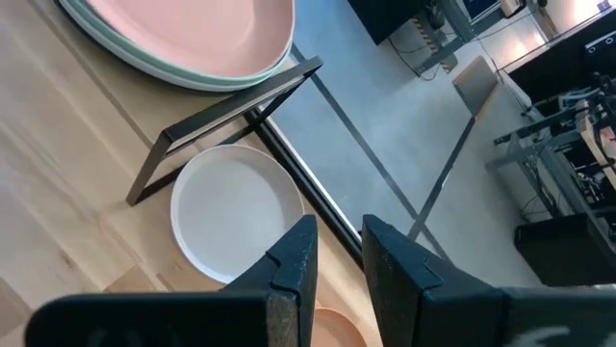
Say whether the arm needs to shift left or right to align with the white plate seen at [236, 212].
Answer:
Left
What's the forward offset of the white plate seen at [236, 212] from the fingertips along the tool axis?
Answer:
0.280 meters
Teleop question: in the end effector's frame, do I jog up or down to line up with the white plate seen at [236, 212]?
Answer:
Down
